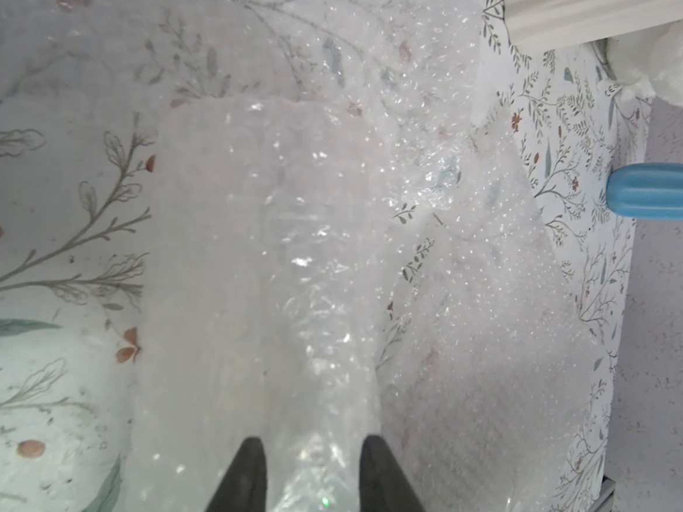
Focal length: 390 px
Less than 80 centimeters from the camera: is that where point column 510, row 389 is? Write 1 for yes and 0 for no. 1
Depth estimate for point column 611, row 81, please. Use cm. Depth: 41.6 centimeters.
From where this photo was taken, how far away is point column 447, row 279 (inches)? About 10.3 inches from the camera.
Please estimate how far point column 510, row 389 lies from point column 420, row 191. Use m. I'd say 0.203 meters.
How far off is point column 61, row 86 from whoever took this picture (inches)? About 4.5 inches.
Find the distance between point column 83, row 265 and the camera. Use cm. It's 12.5 centimeters away.
